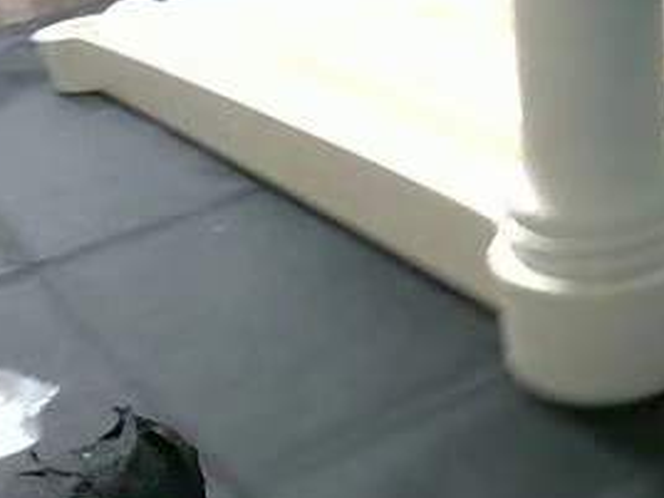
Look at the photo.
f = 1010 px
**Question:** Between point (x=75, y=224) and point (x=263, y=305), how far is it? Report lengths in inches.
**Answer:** The distance is about 5.5 inches.

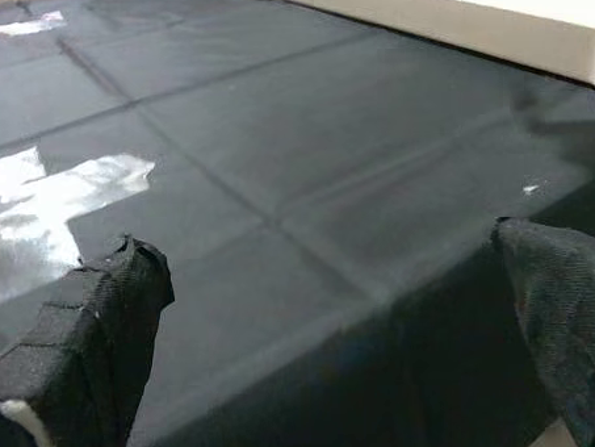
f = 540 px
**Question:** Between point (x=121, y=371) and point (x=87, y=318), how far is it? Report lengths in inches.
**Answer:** The distance is about 0.5 inches.

